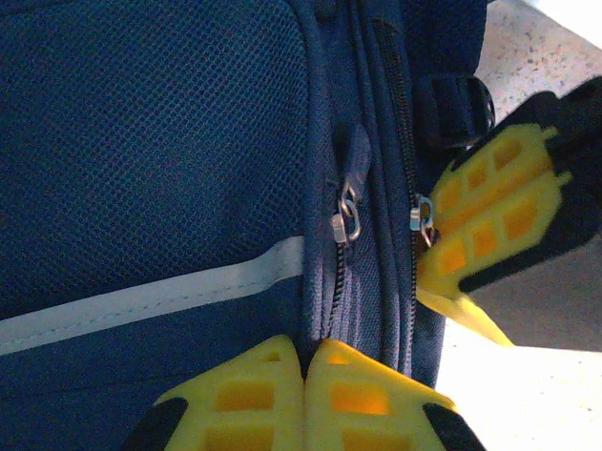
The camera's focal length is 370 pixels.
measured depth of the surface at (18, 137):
11 cm
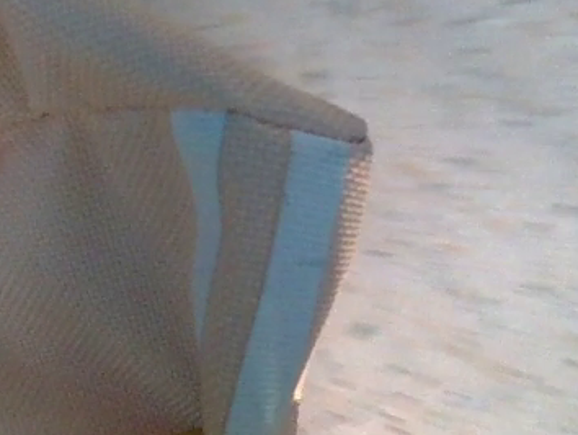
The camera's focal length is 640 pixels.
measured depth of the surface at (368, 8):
12 cm
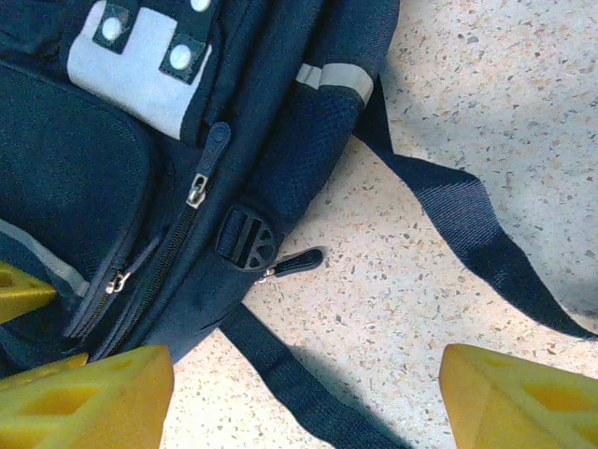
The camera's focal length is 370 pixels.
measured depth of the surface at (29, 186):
24 cm
